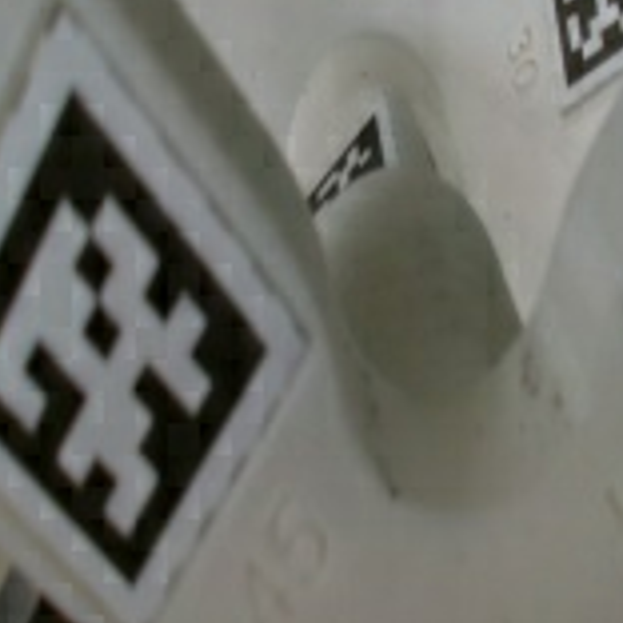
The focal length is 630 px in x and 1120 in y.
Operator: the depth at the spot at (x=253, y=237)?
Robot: roughly 5.3 centimetres
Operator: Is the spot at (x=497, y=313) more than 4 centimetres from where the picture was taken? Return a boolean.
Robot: true
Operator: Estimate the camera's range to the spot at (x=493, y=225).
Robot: roughly 17.0 centimetres
